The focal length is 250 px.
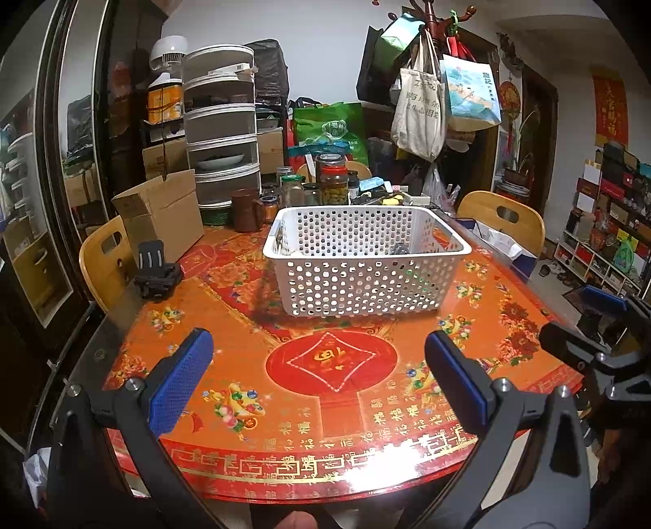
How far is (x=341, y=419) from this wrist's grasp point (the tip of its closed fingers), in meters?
0.189

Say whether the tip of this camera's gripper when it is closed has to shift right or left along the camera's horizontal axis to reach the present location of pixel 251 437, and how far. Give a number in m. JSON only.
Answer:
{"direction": "left", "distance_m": 0.075}

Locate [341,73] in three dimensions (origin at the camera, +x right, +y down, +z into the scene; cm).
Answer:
(14.2, -116.7, 127.6)

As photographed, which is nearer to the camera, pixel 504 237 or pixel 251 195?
pixel 251 195

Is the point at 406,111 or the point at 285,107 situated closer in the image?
the point at 406,111

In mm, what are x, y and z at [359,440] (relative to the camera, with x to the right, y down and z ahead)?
(44, 200, 218)

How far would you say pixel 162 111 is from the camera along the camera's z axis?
933 mm

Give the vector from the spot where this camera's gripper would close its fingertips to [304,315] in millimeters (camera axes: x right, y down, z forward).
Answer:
(-22, 53, 247)

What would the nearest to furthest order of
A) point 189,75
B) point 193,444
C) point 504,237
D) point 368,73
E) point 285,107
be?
1. point 193,444
2. point 189,75
3. point 504,237
4. point 368,73
5. point 285,107

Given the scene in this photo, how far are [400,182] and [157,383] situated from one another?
53.34 inches

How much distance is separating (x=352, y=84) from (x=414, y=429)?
5.596ft

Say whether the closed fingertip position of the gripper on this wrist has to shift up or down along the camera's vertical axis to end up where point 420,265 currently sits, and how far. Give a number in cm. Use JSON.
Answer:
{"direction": "up", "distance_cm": 2.5}

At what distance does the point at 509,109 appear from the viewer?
1.462 m

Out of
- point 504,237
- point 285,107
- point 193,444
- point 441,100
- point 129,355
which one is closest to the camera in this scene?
point 193,444

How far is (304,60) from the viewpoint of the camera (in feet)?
3.945

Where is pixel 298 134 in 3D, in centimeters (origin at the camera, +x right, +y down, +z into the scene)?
(-11.0, -65.3, 121.4)

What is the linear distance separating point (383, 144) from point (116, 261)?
1365mm

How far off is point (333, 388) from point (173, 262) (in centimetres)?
47.6

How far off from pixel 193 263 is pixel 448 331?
21.98 inches

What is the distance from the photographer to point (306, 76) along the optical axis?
1.251m

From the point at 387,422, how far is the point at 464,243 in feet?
0.912

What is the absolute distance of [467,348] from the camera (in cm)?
31.5

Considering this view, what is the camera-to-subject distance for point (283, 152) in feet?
3.678

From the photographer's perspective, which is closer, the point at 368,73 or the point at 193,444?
the point at 193,444

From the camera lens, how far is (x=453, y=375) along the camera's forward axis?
7.9cm

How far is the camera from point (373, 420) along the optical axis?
238mm

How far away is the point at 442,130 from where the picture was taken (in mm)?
860
